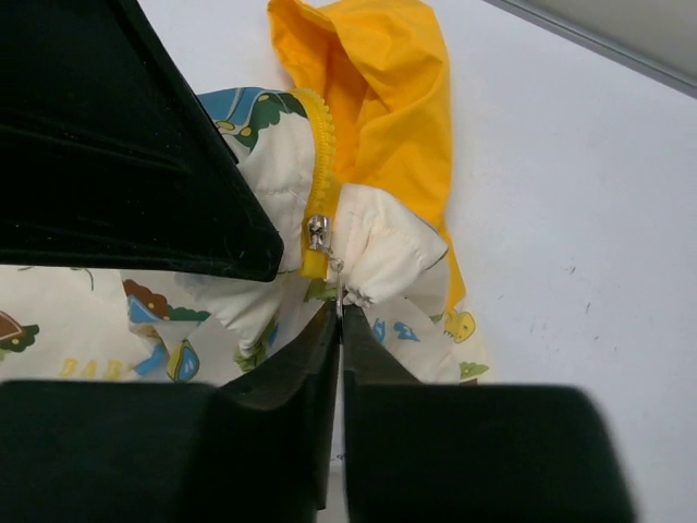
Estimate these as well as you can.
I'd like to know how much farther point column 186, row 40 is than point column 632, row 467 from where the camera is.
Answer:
Point column 186, row 40 sits 0.079 m further back.
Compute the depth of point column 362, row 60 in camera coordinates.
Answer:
I'd say 0.351 m.
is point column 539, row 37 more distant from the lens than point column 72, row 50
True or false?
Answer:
true
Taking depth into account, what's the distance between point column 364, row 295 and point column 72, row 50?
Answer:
Close to 0.096 m.
